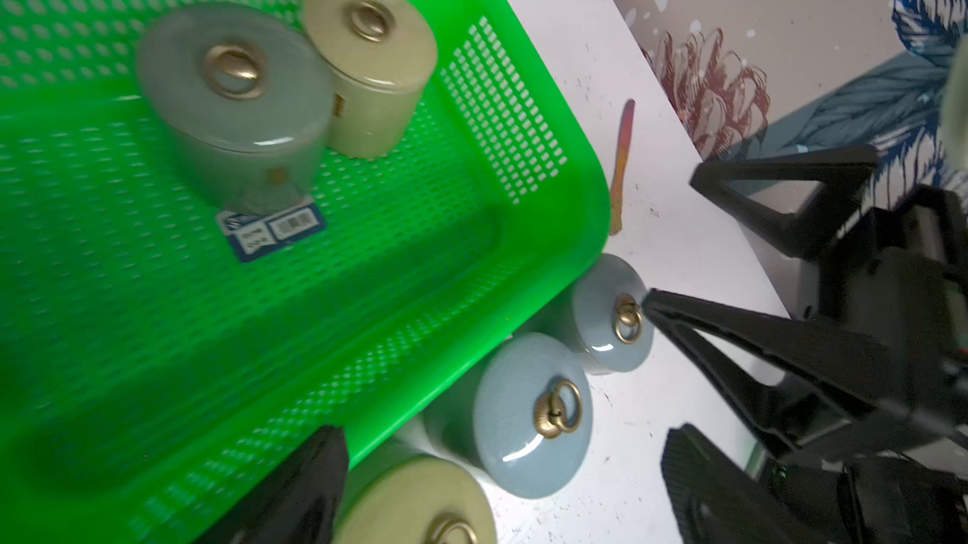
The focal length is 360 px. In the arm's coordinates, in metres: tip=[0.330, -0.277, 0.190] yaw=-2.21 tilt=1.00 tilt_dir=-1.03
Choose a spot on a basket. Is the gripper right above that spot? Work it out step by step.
Basket: pixel (179, 358)
Spot straight below the gripper: (370, 423)
Error right in the image: about -0.105 m
Error up in the image: about 0.030 m
Image right, in the arm's axes = (cos(yaw), sin(yaw)) = (cos(-2.21), sin(-2.21)) = (-0.597, -0.803)
Image up, in the arm's axes = (-sin(yaw), cos(yaw)) = (0.803, -0.597)
Move = error right * image right + error up * image up = -0.105 * (-0.597, -0.803) + 0.030 * (0.803, -0.597) = (0.087, 0.066) m
New position = tip + move = (0.330, -0.277) + (0.087, 0.066) = (0.417, -0.211) m
Length of the move = sqrt(0.087^2 + 0.066^2) = 0.109 m
Lined up (within 0.02 m)? 0.109 >= 0.02, so no
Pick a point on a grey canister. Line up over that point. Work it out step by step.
Grey canister: pixel (511, 419)
Spot straight below the gripper: (370, 423)
Error right in the image: about 0.052 m
Error up in the image: about 0.002 m
Image right, in the arm's axes = (cos(yaw), sin(yaw)) = (cos(-2.21), sin(-2.21)) = (-0.597, -0.803)
Image up, in the arm's axes = (-sin(yaw), cos(yaw)) = (0.803, -0.597)
Move = error right * image right + error up * image up = 0.052 * (-0.597, -0.803) + 0.002 * (0.803, -0.597) = (-0.029, -0.043) m
New position = tip + move = (0.330, -0.277) + (-0.029, -0.043) = (0.301, -0.320) m
Length of the move = sqrt((-0.029)^2 + (-0.043)^2) = 0.052 m
Already lined up (within 0.02 m)? 0.052 >= 0.02, so no
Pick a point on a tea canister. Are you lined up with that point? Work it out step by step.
Tea canister: pixel (233, 76)
Spot straight below the gripper: (370, 423)
Error right in the image: about -0.100 m
Error up in the image: about 0.138 m
Image right, in the arm's axes = (cos(yaw), sin(yaw)) = (cos(-2.21), sin(-2.21)) = (-0.597, -0.803)
Image up, in the arm's axes = (-sin(yaw), cos(yaw)) = (0.803, -0.597)
Move = error right * image right + error up * image up = -0.100 * (-0.597, -0.803) + 0.138 * (0.803, -0.597) = (0.171, -0.002) m
New position = tip + move = (0.330, -0.277) + (0.171, -0.002) = (0.501, -0.279) m
Length of the move = sqrt(0.171^2 + (-0.002)^2) = 0.171 m
Lined up (within 0.02 m)? 0.171 >= 0.02, so no
